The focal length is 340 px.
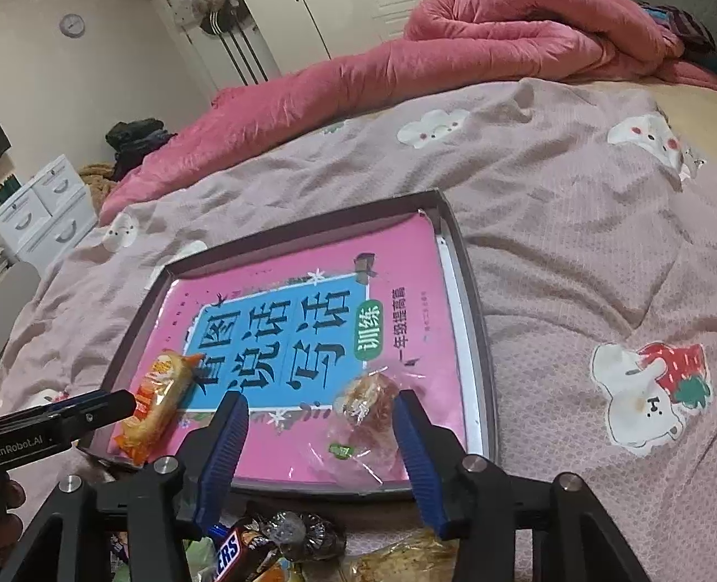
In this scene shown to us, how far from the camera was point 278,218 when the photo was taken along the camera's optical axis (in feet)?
1.229

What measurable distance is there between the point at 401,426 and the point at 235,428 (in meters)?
0.054

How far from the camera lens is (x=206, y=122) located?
0.837 m

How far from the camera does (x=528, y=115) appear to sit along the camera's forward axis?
355mm

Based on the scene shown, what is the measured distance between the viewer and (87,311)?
0.382m

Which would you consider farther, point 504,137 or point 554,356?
point 504,137

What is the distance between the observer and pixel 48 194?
1038 mm

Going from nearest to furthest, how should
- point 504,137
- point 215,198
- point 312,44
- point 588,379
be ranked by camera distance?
1. point 588,379
2. point 504,137
3. point 215,198
4. point 312,44

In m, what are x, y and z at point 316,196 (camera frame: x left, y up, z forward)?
(0.045, 0.105, 0.367)

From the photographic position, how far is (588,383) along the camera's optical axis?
5.95 inches

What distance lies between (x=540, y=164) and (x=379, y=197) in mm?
168

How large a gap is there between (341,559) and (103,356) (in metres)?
0.350

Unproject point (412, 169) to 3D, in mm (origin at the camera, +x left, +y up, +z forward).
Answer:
(-57, 123, 327)

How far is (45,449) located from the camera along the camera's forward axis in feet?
0.332

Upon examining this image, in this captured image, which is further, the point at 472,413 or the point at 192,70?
the point at 192,70

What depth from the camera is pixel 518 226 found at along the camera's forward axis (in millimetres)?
232

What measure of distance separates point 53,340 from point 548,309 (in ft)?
2.025

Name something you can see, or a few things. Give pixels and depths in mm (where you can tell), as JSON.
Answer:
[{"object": "orange rice-cracker pack", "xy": [157, 401], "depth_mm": 210}, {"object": "dark-rimmed tray", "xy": [473, 314], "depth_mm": 192}, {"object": "rolled pink duvet", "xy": [493, 34]}, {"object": "clear-wrapped pastry", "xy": [368, 407]}]
